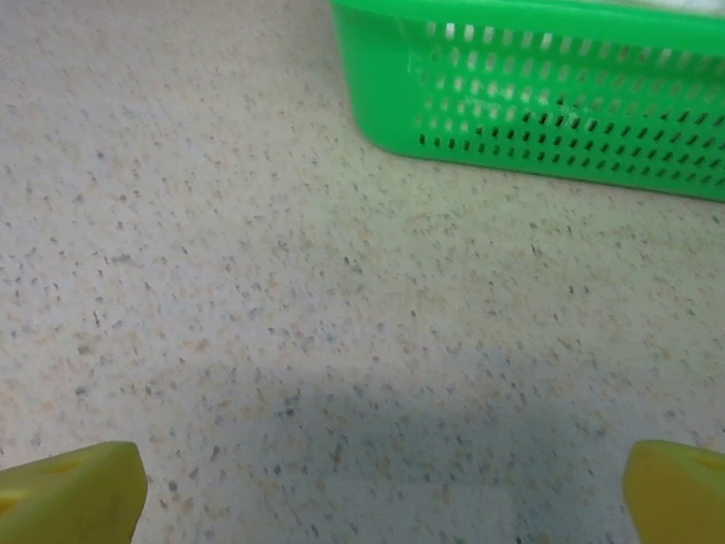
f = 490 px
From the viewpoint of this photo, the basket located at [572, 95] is 0.199 m away.
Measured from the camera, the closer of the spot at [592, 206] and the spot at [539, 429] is the spot at [539, 429].
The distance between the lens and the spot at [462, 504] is 0.153 m.
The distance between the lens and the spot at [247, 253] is 0.215 m.
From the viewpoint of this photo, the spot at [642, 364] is 0.188 m away.
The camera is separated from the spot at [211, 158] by 0.253 m.
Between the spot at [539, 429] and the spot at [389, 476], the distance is 0.057 m.
